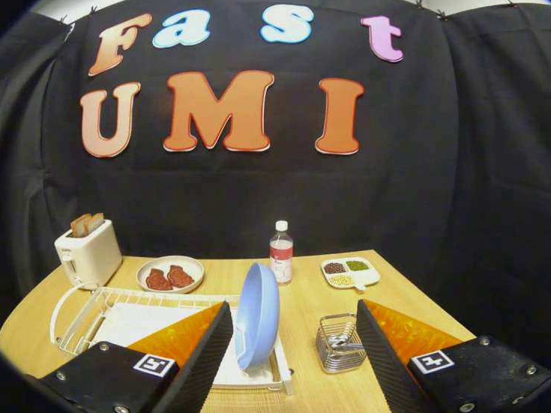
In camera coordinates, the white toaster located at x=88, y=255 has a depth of 47 cm.
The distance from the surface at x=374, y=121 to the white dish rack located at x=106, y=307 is 101 cm.
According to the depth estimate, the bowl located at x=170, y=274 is 61 cm from the camera.
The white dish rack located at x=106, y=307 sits 42 cm from the camera.
